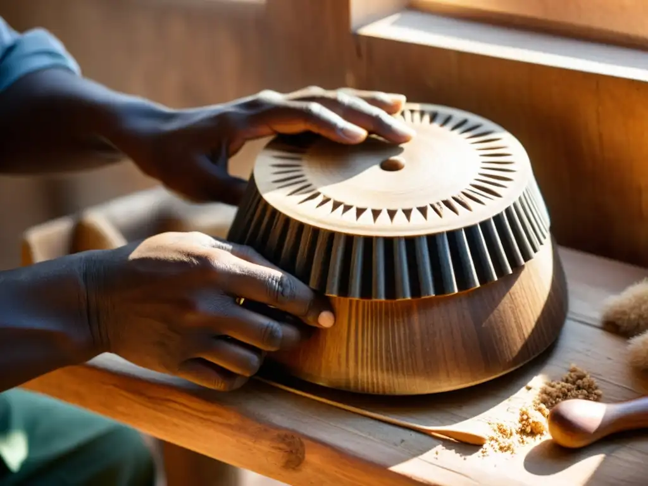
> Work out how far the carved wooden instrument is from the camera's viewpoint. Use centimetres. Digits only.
73.6
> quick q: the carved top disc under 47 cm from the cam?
no
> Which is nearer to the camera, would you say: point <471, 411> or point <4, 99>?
point <471, 411>
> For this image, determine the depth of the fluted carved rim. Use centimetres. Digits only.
73.4
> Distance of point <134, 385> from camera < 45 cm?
no
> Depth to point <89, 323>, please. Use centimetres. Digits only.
76.0
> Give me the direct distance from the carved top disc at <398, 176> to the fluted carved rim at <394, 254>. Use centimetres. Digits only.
8.2
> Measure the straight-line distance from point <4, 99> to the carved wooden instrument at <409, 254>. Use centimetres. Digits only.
43.4
